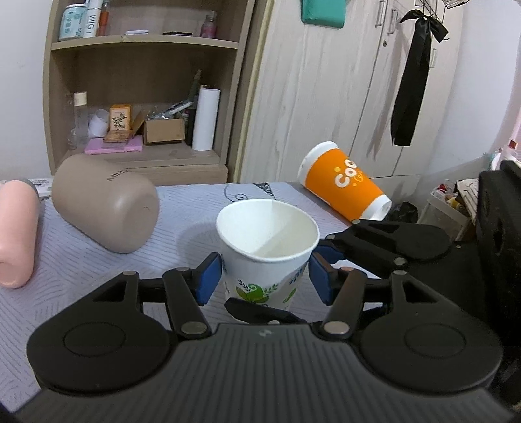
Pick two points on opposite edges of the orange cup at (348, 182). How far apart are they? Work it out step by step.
True size ≈ 7.1 cm
Endpoints: (327, 204), (361, 170)
Size in pixels = √((361 − 327)² + (204 − 170)²) = 48 px
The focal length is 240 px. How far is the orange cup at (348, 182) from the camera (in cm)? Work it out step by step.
Distance = focal length × true size / size in pixels = 240 × 7.1 / 48 = 35.5 cm
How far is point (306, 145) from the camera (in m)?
0.682
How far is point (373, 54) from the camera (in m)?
0.595
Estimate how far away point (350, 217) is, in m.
0.325
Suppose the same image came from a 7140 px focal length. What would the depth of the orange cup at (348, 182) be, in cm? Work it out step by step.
Distance = focal length × true size / size in pixels = 7140 × 7.1 / 48 = 1056.1 cm
